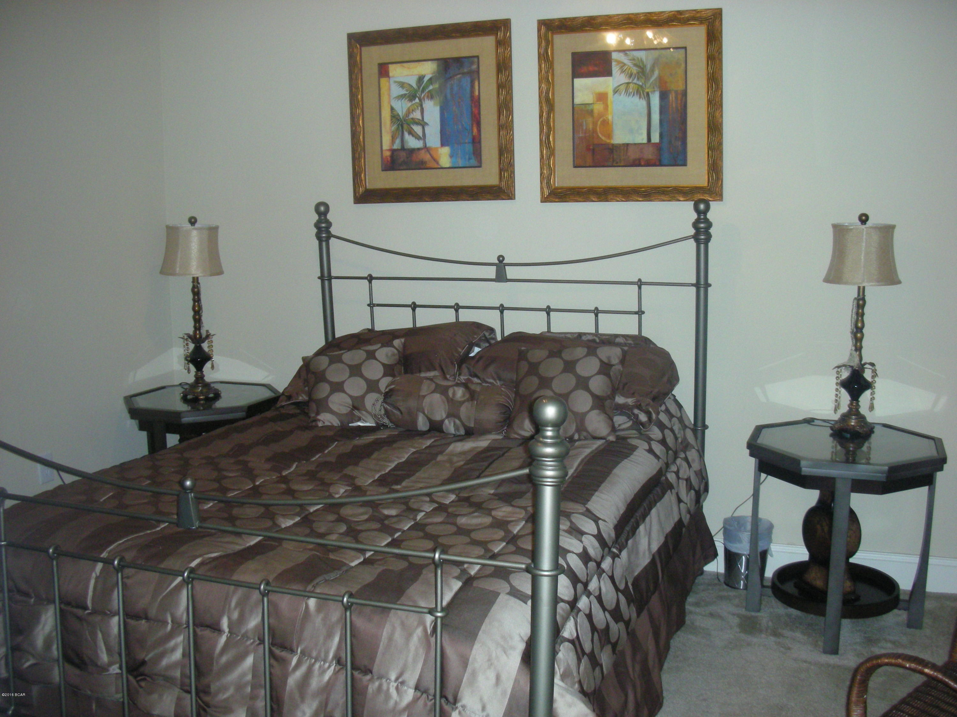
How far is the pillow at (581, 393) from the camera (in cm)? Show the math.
Edge pixels: (515, 392), (615, 392)
Real size ≈ 33.7 cm
Apparent size = 615 - 515 = 100 px
Focal length ≈ 970 px
Depth = focal length · real size / apparent size = 970 · 33.7 / 100 = 326.9 cm
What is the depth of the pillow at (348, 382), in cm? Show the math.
Edge pixels: (307, 373), (402, 373)
Real size ≈ 34.0 cm
Apparent size = 402 - 307 = 95 px
Depth = focal length · real size / apparent size = 970 · 34.0 / 95 = 347.2 cm
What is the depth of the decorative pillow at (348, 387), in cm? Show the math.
Edge pixels: (307, 372), (402, 372)
Real size ≈ 33.9 cm
Apparent size = 402 - 307 = 95 px
Depth = focal length · real size / apparent size = 970 · 33.9 / 95 = 346.1 cm
